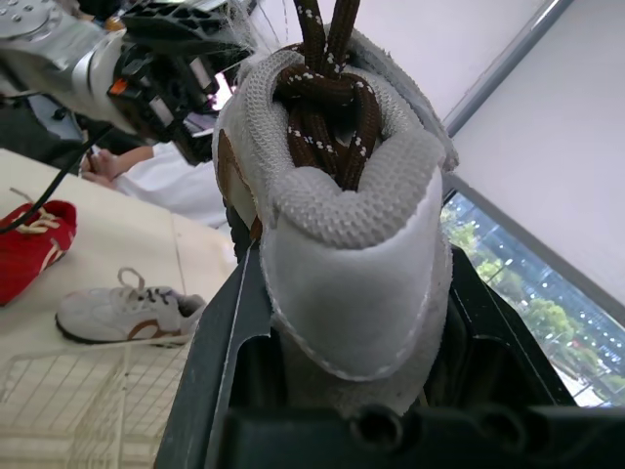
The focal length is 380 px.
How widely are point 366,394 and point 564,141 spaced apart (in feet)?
3.305

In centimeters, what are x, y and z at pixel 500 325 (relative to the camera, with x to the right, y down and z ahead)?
(3.1, 1.5, 6.3)

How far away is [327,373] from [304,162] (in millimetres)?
37

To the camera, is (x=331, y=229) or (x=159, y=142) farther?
(x=159, y=142)

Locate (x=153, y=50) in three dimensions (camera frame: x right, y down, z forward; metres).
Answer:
(-0.095, -0.111, 0.224)

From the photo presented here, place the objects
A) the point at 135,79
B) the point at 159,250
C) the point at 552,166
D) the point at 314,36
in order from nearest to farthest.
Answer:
the point at 314,36, the point at 135,79, the point at 159,250, the point at 552,166

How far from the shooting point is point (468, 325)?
0.208ft

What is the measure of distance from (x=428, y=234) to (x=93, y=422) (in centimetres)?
36.3

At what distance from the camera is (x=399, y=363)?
0.064 m

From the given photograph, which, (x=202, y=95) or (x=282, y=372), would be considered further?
(x=202, y=95)

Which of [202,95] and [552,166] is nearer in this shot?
[202,95]

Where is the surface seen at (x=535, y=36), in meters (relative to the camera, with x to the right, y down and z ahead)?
(0.549, -0.493, 0.920)

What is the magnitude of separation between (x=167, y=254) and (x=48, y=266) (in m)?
0.202

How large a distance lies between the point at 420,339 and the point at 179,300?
1.433 ft

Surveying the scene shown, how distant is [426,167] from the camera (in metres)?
0.060

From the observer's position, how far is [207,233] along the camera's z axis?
0.772 meters

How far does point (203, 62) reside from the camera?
23.1 centimetres

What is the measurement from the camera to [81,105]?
10.27 inches

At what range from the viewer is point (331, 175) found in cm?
6.9

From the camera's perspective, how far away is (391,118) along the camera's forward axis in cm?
7.2

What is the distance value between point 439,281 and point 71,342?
446mm

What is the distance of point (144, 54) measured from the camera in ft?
0.742

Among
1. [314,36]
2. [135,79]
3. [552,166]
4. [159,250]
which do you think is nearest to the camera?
[314,36]
